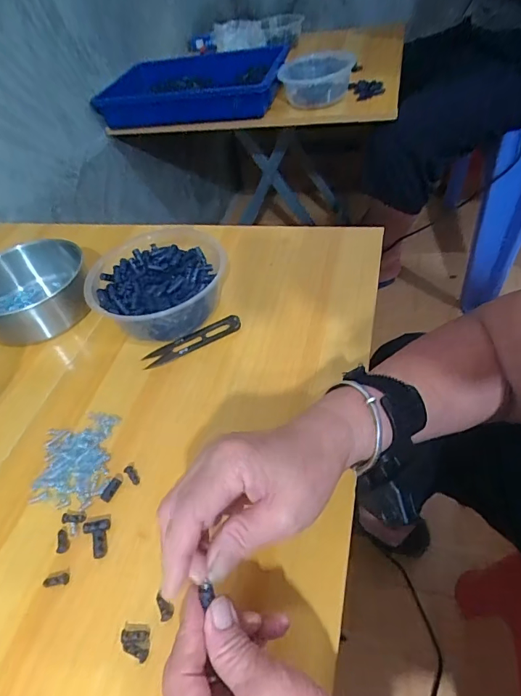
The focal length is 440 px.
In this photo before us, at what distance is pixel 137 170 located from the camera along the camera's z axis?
890 mm

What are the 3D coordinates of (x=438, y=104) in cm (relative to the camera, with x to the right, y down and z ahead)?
(29.2, -39.8, 72.2)

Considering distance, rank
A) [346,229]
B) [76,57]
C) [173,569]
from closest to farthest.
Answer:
[173,569]
[346,229]
[76,57]

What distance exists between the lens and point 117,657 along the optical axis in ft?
0.873

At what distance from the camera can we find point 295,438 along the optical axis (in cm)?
24.8

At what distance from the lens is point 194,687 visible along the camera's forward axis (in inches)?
7.91

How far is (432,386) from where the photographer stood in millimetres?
309

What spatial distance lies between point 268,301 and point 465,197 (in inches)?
24.88

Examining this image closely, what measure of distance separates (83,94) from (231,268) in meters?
0.470

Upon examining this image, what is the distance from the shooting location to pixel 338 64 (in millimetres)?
675

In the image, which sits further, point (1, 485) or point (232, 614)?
point (1, 485)

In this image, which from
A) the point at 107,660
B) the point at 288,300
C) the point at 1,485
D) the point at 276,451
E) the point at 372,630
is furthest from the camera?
the point at 372,630

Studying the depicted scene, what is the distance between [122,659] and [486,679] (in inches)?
22.12

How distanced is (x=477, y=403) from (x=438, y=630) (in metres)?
0.491

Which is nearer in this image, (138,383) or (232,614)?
(232,614)

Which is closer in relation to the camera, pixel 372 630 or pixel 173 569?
pixel 173 569

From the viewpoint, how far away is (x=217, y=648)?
0.215m

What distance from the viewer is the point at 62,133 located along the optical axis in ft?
2.337

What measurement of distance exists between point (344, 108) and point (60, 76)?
450mm

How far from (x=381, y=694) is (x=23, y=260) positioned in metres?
0.718

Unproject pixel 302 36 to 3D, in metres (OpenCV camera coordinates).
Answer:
(0.074, -0.552, 0.782)

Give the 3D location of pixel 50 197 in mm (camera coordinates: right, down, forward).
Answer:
(-349, -249, 730)

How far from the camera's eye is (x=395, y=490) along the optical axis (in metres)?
0.282
